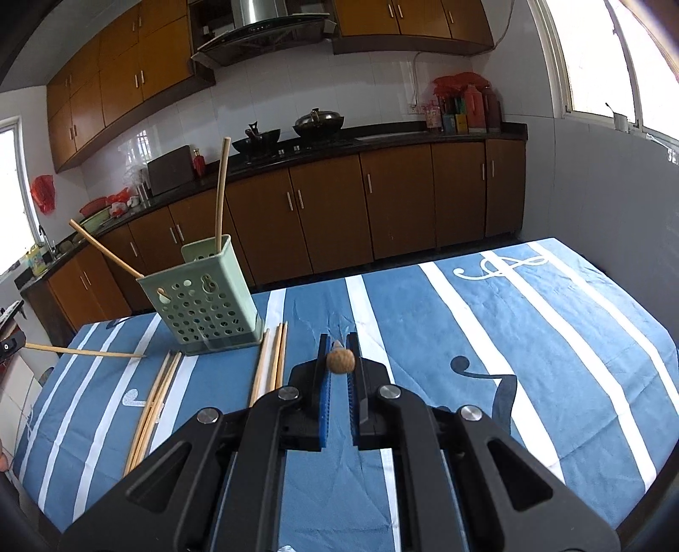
What's the distance from my viewpoint to the pale green perforated utensil holder at 203,297? Measure in feet. Number only.
Answer:
0.9
What's the z-distance of point 397,161 from the camera? Measure in feet. Number only.
Answer:
4.3
Depth check: is point 506,219 in front of point 172,329 from the camera's point of view?
Answer:
nope
Depth estimate for point 278,176, please. Measure in feet. Number only.
Answer:
4.2
Point 270,172 or point 509,231: which one is farther away from the camera?
Answer:
point 509,231
